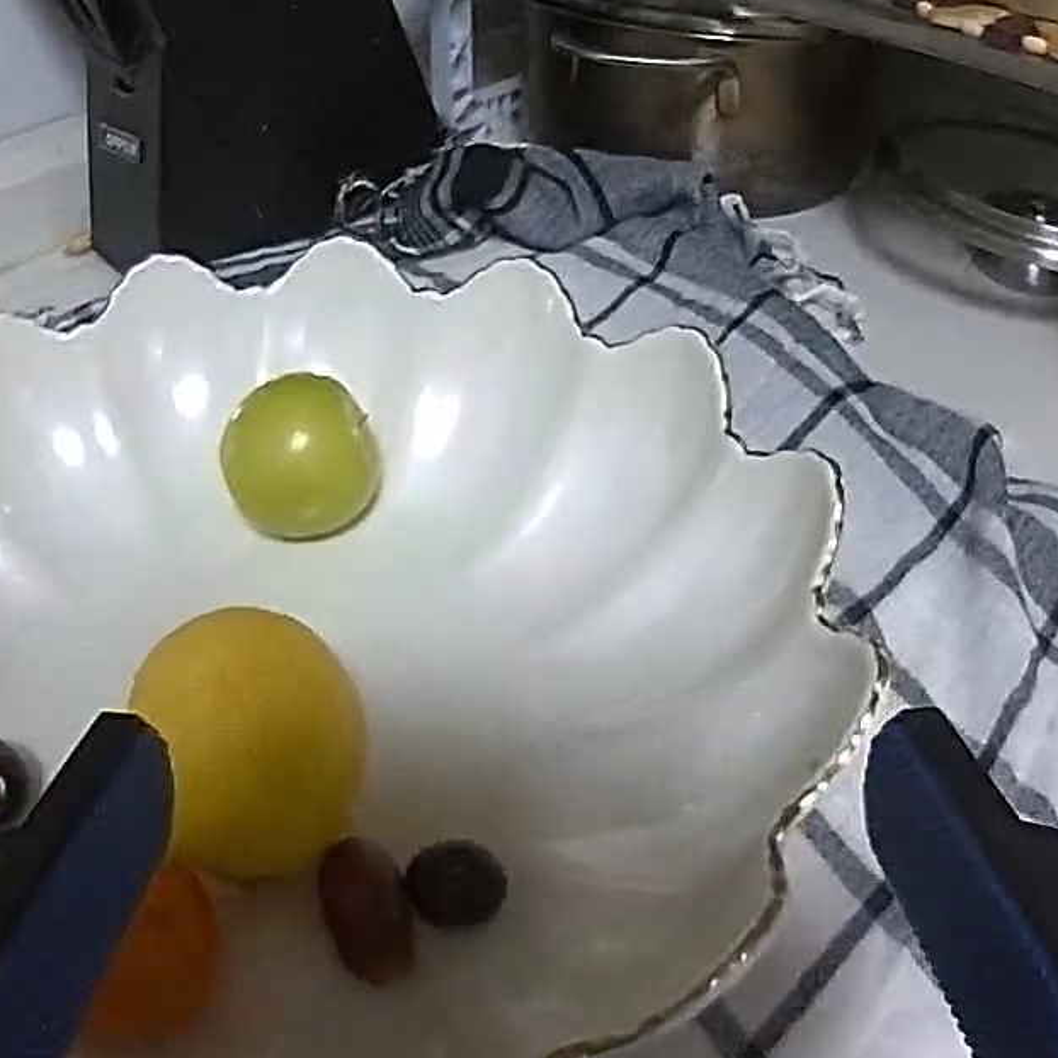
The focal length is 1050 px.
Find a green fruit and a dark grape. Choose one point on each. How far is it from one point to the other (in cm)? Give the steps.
Green fruit: pixel (298, 455), depth ≈ 29.3 cm
Dark grape: pixel (455, 881), depth ≈ 21.1 cm
Difference across the image ≈ 10.2 cm
Depth difference = 29.3 - 21.1 = 8.2 cm
Straight-line distance = √(difference across the image² + depth difference²) = √(10.2² + 8.2²) = 13.1 cm
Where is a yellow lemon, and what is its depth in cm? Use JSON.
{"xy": [255, 737], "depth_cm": 20.1}
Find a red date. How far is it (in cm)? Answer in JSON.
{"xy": [366, 907], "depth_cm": 20.2}
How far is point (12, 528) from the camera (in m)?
0.299
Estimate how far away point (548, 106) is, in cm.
52.2
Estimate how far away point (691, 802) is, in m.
0.223
